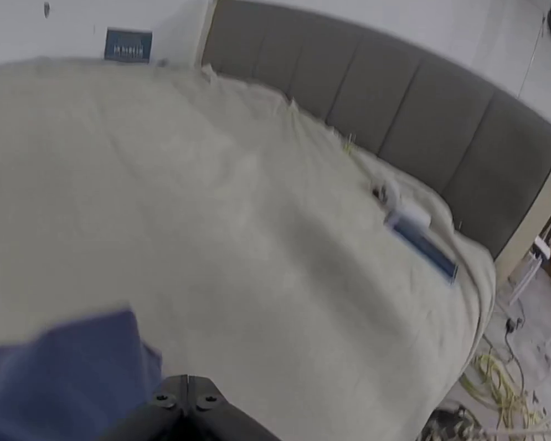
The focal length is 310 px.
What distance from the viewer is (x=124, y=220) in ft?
0.911

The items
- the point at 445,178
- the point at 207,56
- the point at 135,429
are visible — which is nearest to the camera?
the point at 135,429

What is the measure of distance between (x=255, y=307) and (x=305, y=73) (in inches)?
27.33

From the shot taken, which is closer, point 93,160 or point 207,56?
point 93,160

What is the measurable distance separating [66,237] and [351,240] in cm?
34.2

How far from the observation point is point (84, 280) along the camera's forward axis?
20.7cm

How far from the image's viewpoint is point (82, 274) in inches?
8.27

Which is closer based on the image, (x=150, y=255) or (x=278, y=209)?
(x=150, y=255)

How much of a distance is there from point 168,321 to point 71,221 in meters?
0.135

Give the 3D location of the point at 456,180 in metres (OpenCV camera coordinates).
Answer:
(0.362, -0.081, 0.566)

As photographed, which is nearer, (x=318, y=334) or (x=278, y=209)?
(x=318, y=334)

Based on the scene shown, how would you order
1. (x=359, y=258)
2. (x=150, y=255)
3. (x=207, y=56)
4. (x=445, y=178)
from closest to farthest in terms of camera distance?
(x=150, y=255) → (x=359, y=258) → (x=445, y=178) → (x=207, y=56)

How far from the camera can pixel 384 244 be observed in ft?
1.487

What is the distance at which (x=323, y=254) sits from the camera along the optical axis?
0.370 meters

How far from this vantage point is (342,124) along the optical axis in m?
0.728

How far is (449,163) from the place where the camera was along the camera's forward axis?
572 mm

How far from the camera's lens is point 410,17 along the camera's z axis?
165.7cm

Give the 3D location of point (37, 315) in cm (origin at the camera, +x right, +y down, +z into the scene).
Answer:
(-16.2, 6.6, 16.6)

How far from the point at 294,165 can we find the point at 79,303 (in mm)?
408

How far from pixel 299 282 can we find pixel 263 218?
9.9cm

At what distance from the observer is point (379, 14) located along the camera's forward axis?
175.7 cm

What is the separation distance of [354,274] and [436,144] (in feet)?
1.269

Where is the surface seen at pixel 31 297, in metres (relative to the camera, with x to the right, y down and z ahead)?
(-0.173, 0.056, 0.172)
